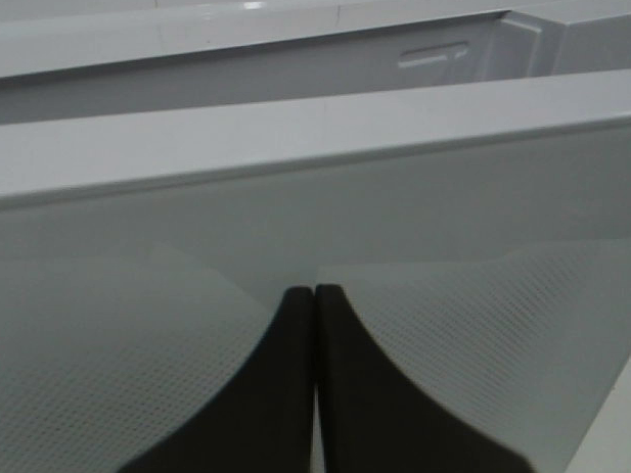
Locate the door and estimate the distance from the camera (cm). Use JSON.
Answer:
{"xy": [296, 137], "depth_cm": 10.7}

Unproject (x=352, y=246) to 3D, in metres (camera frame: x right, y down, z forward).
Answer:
(0.009, 0.002, 0.119)

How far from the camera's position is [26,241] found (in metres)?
0.10

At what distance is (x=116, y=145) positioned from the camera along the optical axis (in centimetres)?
10.1

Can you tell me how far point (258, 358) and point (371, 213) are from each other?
0.04m

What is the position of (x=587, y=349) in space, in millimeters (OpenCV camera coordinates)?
(93, 39, 176)

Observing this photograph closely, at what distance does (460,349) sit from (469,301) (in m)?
0.02

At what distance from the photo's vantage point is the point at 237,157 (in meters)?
0.10

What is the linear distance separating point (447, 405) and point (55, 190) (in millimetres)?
131

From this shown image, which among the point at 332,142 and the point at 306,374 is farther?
the point at 332,142

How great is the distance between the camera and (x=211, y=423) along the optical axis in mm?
69

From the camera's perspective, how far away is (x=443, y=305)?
0.457 feet

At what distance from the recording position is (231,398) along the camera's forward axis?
0.248 ft

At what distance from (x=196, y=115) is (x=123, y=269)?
0.04 meters

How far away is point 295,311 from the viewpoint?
4.09 inches

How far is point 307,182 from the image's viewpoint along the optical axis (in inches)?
4.21

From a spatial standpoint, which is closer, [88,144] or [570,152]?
[88,144]

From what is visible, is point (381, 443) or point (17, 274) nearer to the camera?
point (381, 443)
